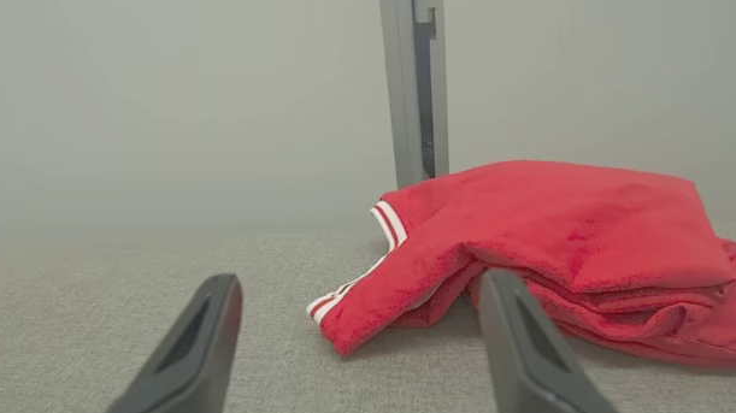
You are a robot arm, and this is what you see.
farther target (point (x=370, y=184), point (x=109, y=342)): Point (x=370, y=184)
farther target (point (x=726, y=95), point (x=137, y=243)): Point (x=726, y=95)
point (x=417, y=149) depth (from camera): 75.4 cm
Distance (point (x=137, y=243), point (x=417, y=149)): 37.7 cm
point (x=698, y=128) range from camera: 68.8 cm
depth at point (x=529, y=46): 67.8 cm
